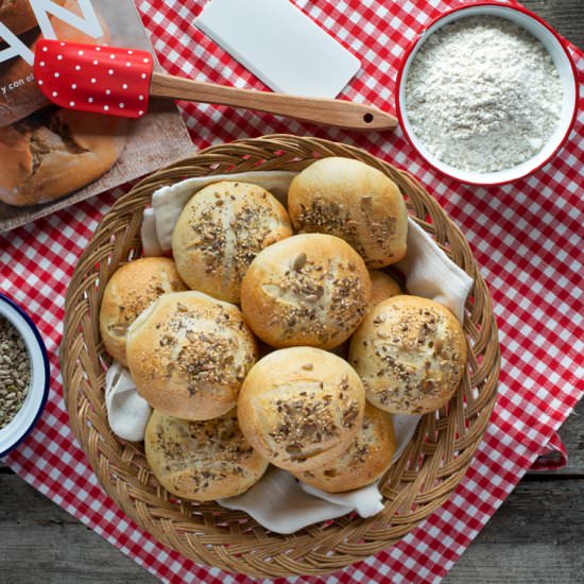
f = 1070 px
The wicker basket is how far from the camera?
0.75 m.
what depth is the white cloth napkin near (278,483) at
0.75 m.
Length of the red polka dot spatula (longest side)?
0.27 m.
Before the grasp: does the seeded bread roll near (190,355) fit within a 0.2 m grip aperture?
Yep.
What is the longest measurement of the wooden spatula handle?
0.18 m.
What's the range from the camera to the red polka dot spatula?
0.78 m.
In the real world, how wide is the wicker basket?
0.30 m.
